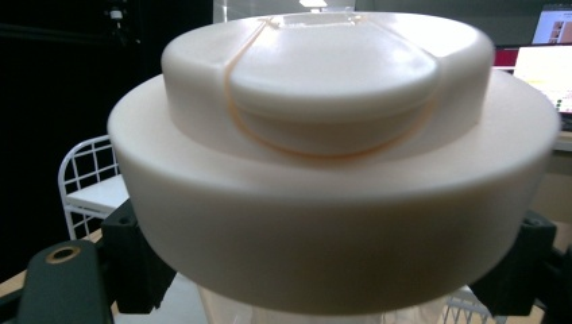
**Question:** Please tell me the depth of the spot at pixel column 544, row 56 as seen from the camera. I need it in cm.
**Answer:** roughly 151.2 cm

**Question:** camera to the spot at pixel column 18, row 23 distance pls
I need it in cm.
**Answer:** roughly 97.8 cm

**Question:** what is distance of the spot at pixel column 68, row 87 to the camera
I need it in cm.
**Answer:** roughly 114.3 cm

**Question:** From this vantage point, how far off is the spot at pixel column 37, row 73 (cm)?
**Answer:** roughly 103.4 cm

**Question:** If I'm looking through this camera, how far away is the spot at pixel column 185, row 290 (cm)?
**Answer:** roughly 43.6 cm

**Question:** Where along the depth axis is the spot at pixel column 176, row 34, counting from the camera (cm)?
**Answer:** roughly 131.7 cm

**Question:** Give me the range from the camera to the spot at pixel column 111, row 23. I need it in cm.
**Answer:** roughly 126.2 cm

